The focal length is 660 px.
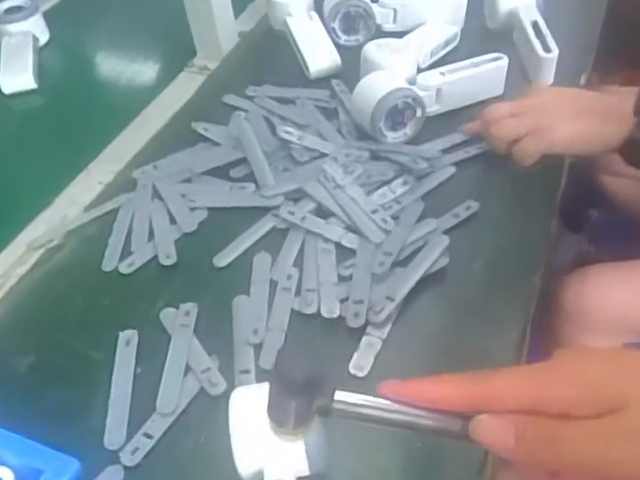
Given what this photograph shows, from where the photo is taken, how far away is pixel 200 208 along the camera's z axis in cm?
60.4

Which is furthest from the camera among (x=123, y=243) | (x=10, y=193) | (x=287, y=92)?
(x=10, y=193)

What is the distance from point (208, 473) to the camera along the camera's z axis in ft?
1.389

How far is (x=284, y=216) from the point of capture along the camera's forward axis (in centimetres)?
57.1

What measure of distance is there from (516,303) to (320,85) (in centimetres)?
34.3

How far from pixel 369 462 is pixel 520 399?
0.136m

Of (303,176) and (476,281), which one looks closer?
(476,281)

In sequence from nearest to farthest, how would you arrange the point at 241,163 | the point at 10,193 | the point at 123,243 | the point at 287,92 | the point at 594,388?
1. the point at 594,388
2. the point at 123,243
3. the point at 241,163
4. the point at 287,92
5. the point at 10,193

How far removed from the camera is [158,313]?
0.521 meters

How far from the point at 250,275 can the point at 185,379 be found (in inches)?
4.24

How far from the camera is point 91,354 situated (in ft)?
1.646

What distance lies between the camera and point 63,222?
1.993 ft

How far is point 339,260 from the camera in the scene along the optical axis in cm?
53.8

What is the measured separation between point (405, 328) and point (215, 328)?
14.4 centimetres

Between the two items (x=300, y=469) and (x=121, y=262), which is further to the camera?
(x=121, y=262)

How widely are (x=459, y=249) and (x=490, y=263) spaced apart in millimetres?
27

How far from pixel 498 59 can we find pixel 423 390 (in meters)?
0.456

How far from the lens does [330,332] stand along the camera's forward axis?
19.05 inches

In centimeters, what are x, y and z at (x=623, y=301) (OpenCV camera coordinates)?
(37.5, 7.6, 81.6)

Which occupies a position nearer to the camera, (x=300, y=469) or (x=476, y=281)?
(x=300, y=469)

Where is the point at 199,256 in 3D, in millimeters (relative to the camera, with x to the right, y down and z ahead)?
(-102, 14, 560)

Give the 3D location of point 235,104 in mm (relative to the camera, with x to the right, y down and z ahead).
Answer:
(-93, -149, 725)

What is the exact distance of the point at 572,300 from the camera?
833 mm
